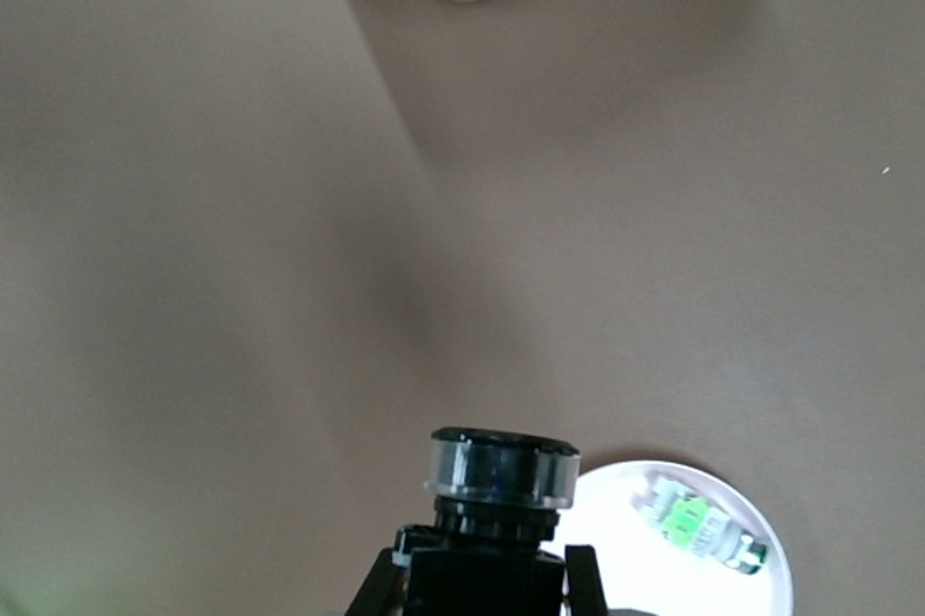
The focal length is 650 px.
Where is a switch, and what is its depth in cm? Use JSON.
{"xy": [483, 583], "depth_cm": 13.0}
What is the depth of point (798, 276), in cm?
42.9
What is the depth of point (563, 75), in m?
0.440
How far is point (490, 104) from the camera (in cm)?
44.5
